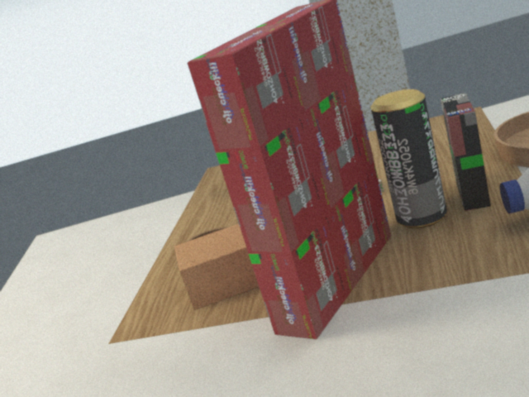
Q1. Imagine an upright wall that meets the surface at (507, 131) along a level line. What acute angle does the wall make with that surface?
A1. roughly 6 deg

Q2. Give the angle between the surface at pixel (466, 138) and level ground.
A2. roughly 90 deg

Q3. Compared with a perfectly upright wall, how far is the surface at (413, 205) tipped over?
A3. roughly 0 deg

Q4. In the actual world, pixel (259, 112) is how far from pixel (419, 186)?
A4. roughly 23 centimeters

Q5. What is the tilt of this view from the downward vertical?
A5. roughly 69 deg

